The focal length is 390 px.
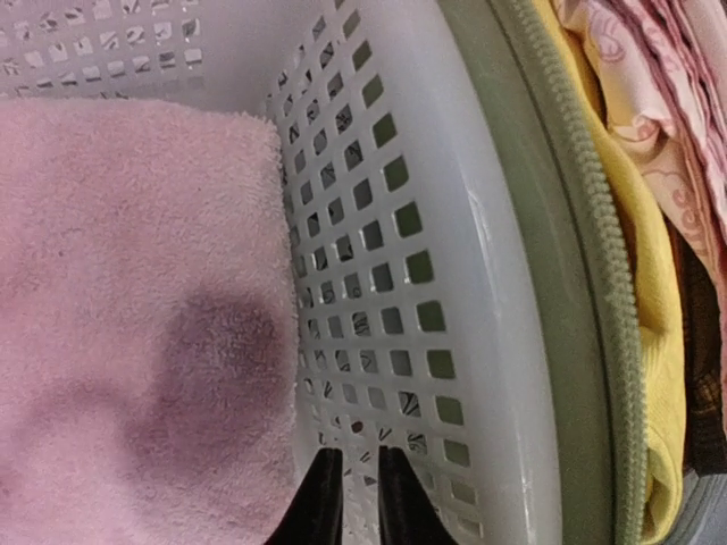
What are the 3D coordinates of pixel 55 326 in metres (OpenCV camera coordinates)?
(-0.093, 0.018, 0.092)

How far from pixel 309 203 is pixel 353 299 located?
0.122 ft

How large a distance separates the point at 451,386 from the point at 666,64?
11.8 cm

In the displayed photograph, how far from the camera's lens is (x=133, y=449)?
3.78 inches

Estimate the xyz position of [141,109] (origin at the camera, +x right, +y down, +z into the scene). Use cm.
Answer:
(-7.4, -5.3, 10.9)

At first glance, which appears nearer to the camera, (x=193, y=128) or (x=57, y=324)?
(x=57, y=324)

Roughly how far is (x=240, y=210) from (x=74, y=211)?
0.059 m

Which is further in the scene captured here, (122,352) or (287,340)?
(287,340)

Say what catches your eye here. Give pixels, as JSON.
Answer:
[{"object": "basket", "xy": [477, 341]}]

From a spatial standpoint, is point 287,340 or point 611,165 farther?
point 287,340

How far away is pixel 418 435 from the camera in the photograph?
0.251 ft

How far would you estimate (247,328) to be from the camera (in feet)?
0.374

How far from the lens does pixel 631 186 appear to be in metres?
0.082

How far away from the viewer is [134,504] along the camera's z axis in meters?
0.094

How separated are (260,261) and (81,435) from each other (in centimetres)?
8.3

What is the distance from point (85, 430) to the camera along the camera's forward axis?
0.092 m

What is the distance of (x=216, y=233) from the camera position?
12.0cm

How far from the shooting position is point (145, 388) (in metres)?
0.100
